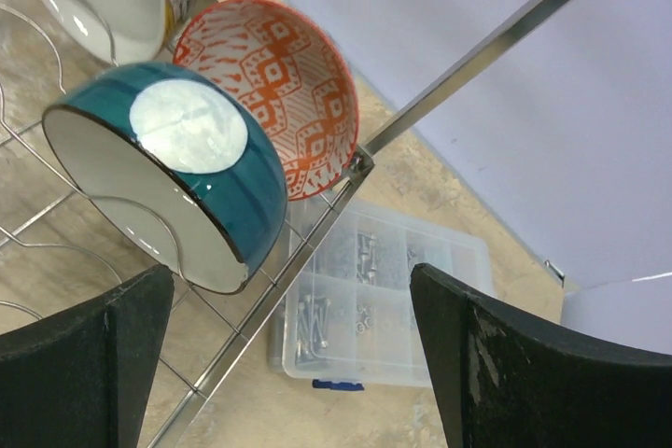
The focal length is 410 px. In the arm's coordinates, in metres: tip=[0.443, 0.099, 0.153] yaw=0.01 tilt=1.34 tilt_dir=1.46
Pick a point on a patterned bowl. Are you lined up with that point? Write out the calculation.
Patterned bowl: at (161, 145)
Where the gripper would land if lowered straight down: (191, 331)
Error right in the image: about -0.053 m
Error up in the image: about 0.036 m
Image right, in the arm's axes = (cos(yaw), sin(yaw)) = (cos(0.01), sin(0.01)) = (1.000, 0.010)
Image up, in the arm's axes = (-sin(yaw), cos(yaw)) = (-0.010, 1.000)
Move = error right * image right + error up * image up = -0.053 * (1.000, 0.010) + 0.036 * (-0.010, 1.000) = (-0.053, 0.035) m
Goal = tip + move = (0.443, 0.099) + (-0.053, 0.035) = (0.390, 0.134) m
Distance to move = sqrt((-0.053)^2 + 0.035^2) = 0.064 m
Lined up (within 0.02 m)? 0.064 >= 0.02, so no
